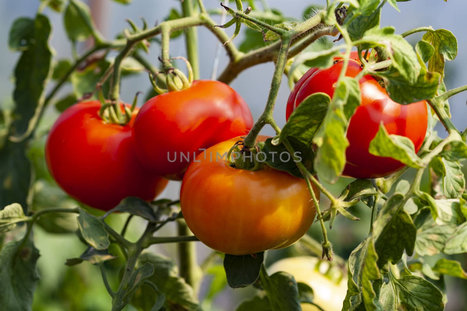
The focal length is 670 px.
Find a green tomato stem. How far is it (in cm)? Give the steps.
Location: (271, 95)
Opposite edges: (252, 147), (290, 40)
Apparent size = √((290 - 252)² + (147 - 40)²) = 114 px
True size ≈ 6.1 cm
Depth = focal length × true size / apparent size = 670 × 6.1 / 114 = 35.9 cm
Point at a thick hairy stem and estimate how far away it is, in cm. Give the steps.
Location: (271, 54)
Opposite edges: (217, 78), (336, 29)
Apparent size = √((336 - 217)² + (78 - 29)²) = 129 px
True size ≈ 9.3 cm
Depth = focal length × true size / apparent size = 670 × 9.3 / 129 = 48.3 cm
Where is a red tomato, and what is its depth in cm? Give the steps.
Location: (365, 117)
Opposite edges: (308, 71), (417, 151)
Apparent size = √((417 - 308)² + (151 - 71)²) = 135 px
True size ≈ 7.7 cm
Depth = focal length × true size / apparent size = 670 × 7.7 / 135 = 38.2 cm
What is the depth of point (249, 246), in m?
0.386
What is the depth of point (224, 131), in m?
0.435
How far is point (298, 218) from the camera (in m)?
0.386
